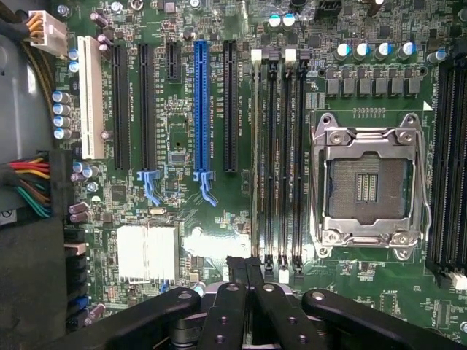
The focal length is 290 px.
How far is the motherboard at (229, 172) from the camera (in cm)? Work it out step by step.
Actual span ≈ 27.2 cm
Edge pixels: (73, 172), (452, 172)
Span in pixels = 452 - 73 = 379 px
Depth = focal length · actual span / span in pixels = 290 · 27.2 / 379 = 20.8 cm
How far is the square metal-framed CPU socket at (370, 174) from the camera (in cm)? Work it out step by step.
Actual span ≈ 8.3 cm
Edge pixels: (370, 128), (370, 246)
Span in pixels = 246 - 128 = 118 px
Depth = focal length · actual span / span in pixels = 290 · 8.3 / 118 = 20.4 cm
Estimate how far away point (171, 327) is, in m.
0.093
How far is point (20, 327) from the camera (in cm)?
17.0
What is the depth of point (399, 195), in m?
0.198
